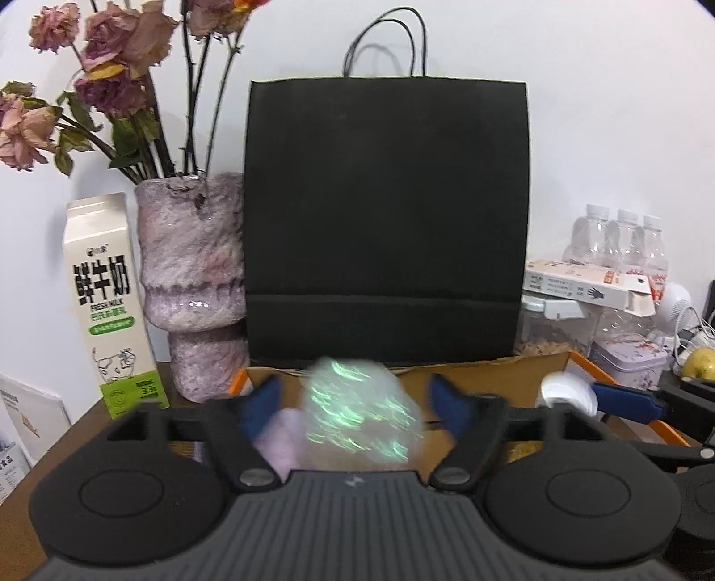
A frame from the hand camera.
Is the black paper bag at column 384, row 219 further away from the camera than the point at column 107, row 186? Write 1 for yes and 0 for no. 0
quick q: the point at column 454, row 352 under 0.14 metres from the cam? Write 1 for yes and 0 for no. 0
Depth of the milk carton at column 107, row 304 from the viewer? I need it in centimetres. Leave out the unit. 25.5
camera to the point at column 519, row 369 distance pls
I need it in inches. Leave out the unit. 11.4
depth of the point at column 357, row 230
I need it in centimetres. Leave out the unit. 27.5
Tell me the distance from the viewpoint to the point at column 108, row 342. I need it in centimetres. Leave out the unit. 26.1
